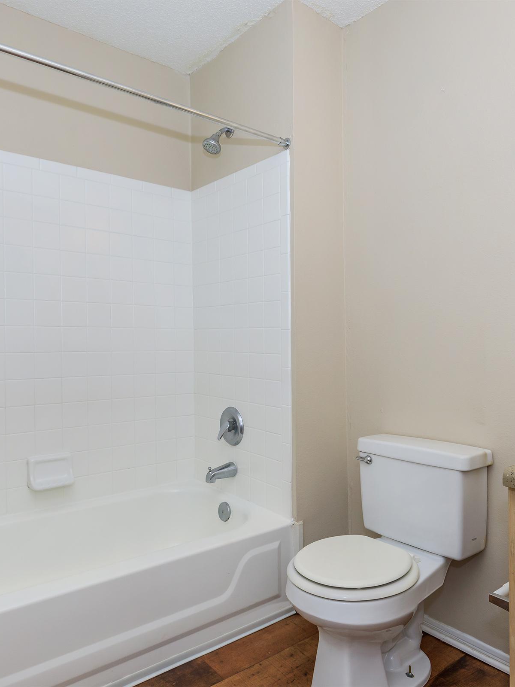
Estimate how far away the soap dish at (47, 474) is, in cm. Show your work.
Opposite edges: (27, 472), (73, 472)
True size ≈ 18.5 cm
Size in pixels = 73 − 27 = 46 px
Focal length ≈ 540 px
Depth = focal length × true size ÷ size in pixels = 540 × 18.5 ÷ 46 = 217.2 cm
